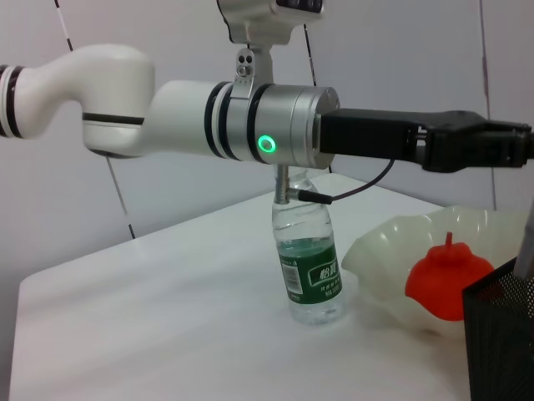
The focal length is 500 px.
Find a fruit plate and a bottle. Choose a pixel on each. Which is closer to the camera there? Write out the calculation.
Fruit plate: pixel (382, 256), depth ≈ 56.9 cm
Bottle: pixel (303, 231), depth ≈ 49.2 cm
Depths: 49.2 < 56.9
Closer to the camera: bottle
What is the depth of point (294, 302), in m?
0.523
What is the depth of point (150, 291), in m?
0.682
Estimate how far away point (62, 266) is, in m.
0.840
